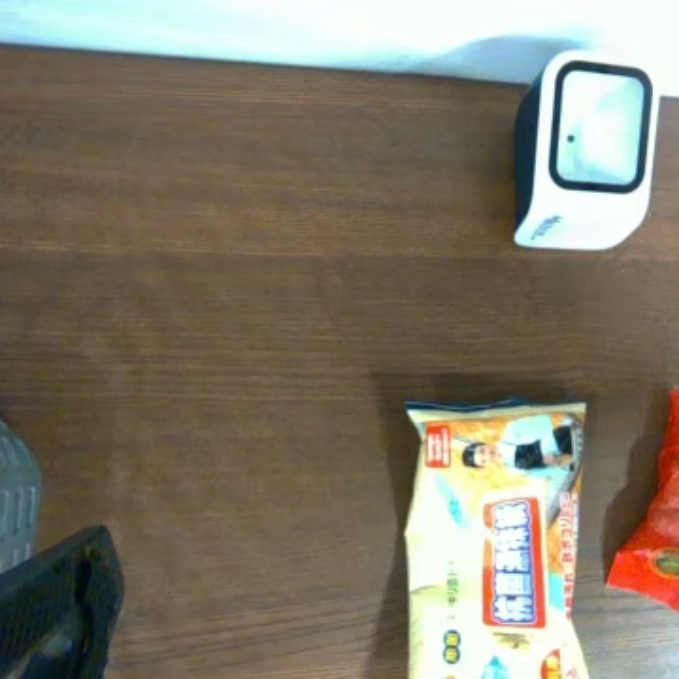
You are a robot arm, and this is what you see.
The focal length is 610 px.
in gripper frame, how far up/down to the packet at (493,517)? down 8.7 inches
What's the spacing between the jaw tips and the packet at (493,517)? approx. 13.4 inches
